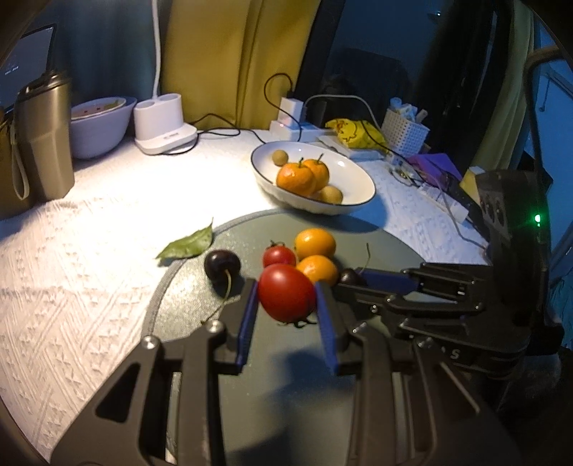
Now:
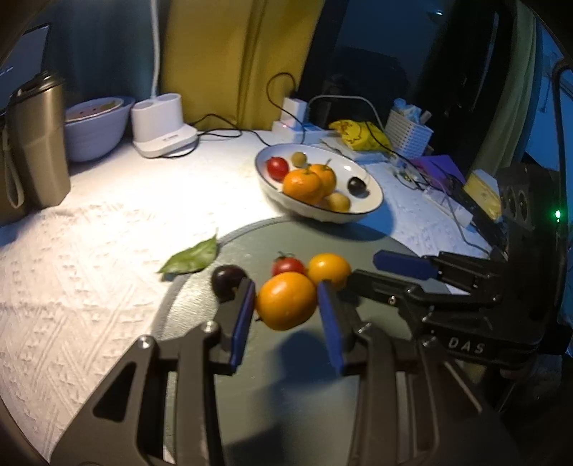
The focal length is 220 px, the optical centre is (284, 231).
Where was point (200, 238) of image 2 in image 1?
[197, 228]
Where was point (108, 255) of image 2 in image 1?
[109, 242]
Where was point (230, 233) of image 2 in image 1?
[226, 223]
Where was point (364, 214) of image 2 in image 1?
[356, 205]
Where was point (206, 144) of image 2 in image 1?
[206, 142]
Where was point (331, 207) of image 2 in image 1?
[323, 198]
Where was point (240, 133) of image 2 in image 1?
[238, 132]
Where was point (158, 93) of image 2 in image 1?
[159, 93]
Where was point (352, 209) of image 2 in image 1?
[344, 201]
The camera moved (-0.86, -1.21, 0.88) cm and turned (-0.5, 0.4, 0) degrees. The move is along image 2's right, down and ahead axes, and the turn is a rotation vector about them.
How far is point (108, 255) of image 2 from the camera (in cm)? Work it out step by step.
Match in image 1: (109, 242)
Lens distortion: too large to triangulate
Estimated depth ~ 14.9 cm
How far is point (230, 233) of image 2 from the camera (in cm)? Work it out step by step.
Match in image 1: (226, 223)
Lens distortion: small
Corrected for the turn = (226, 223) rotated by (0.5, -0.4, 0) degrees = (224, 221)
Parallax in y = 221 - 233 = -12 px
Pixels from centre = 221 - 231 = -10 px
Depth = (focal length * move down - pixels from centre * move ahead) / parallax = (220 * (-1.21) - (-10) * 0.88) / (-12) = (-266.2 - (-8.8)) / (-12) = -257.4 / (-12) = 21.4 cm
